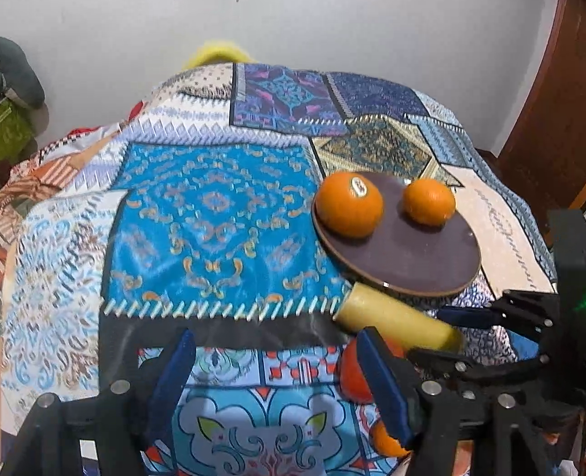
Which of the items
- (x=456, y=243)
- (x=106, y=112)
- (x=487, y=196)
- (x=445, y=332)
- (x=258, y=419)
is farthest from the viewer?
(x=106, y=112)

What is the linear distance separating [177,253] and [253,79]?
0.40m

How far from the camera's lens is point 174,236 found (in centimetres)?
22.9

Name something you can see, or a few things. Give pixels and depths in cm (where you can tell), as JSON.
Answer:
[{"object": "patchwork cloth", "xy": [208, 219], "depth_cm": 25.4}, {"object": "brown door", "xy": [572, 101]}, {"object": "plate", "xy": [413, 251], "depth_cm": 27.3}]

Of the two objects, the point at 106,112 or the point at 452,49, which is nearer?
the point at 106,112

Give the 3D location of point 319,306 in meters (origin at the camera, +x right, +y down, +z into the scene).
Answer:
(0.022, 0.055, 0.220)

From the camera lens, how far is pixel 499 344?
0.21 meters

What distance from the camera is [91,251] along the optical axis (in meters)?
0.19

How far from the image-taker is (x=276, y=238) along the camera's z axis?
256 millimetres

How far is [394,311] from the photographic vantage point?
19.6 cm

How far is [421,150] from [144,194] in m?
0.44

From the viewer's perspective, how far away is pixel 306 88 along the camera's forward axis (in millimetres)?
506

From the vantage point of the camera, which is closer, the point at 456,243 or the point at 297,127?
the point at 456,243

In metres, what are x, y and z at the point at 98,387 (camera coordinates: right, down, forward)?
(-0.147, 0.111, 0.152)

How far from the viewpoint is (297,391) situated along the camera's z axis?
175mm

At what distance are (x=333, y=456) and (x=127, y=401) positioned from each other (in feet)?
0.50

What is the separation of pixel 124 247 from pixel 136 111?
509 millimetres

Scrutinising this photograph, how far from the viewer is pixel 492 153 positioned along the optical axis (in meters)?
1.80
